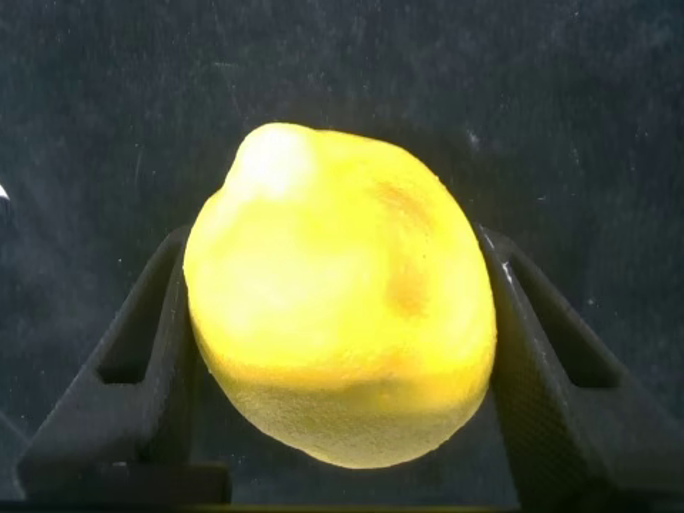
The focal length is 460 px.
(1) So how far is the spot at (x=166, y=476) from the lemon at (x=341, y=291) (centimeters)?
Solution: 3.7
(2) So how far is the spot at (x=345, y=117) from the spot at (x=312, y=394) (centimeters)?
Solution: 6.8
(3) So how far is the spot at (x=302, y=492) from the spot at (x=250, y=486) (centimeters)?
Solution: 2.2
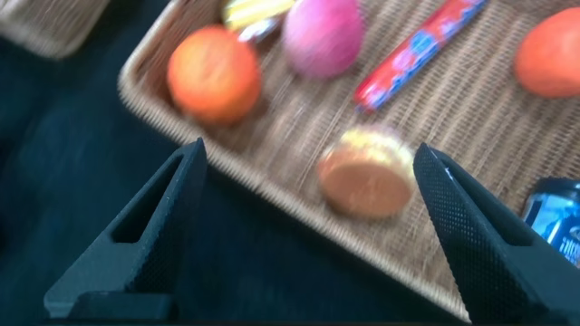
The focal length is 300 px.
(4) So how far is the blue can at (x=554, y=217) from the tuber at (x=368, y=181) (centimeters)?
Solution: 16.2
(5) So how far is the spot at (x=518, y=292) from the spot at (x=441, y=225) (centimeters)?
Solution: 3.9
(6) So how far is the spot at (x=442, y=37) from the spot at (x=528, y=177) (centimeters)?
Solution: 16.0
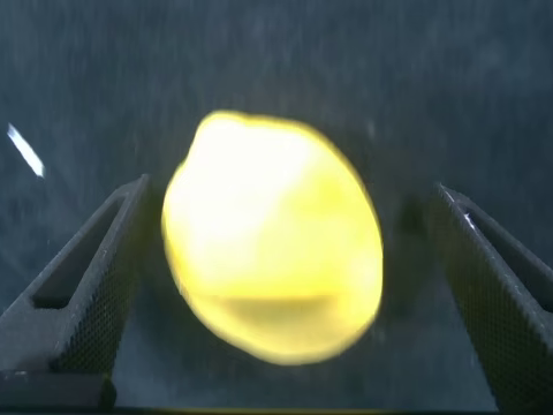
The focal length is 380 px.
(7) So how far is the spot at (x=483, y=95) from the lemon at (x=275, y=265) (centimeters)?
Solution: 9.0
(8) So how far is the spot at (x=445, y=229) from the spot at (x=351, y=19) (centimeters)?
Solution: 7.2
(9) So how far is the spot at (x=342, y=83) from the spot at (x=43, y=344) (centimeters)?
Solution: 11.2
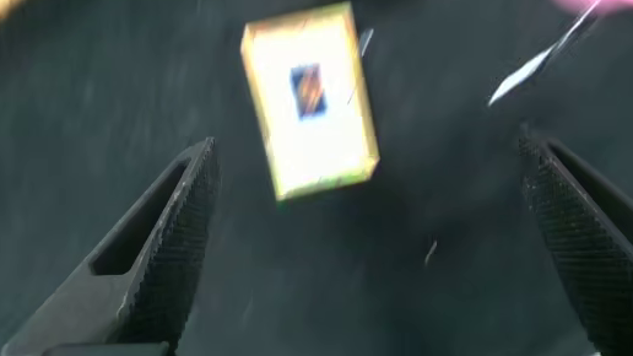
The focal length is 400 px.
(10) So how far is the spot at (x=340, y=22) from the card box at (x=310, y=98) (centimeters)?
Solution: 4.8
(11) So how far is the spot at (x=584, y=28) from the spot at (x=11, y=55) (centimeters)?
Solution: 35.7
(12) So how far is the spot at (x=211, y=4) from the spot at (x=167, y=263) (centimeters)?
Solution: 19.6
